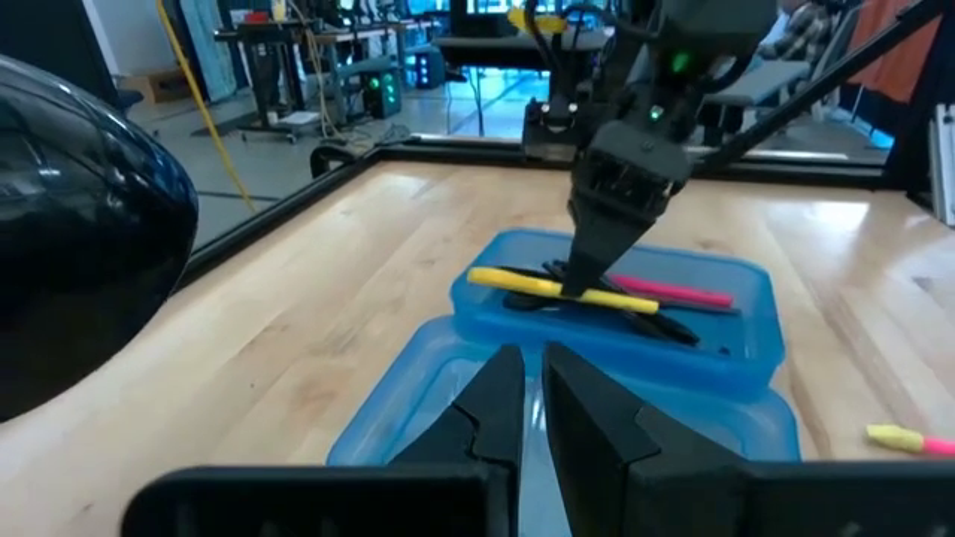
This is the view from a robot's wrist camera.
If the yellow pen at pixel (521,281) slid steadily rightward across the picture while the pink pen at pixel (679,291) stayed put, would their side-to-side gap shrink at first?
yes

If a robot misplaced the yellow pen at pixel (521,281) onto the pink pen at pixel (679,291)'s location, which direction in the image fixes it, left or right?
left

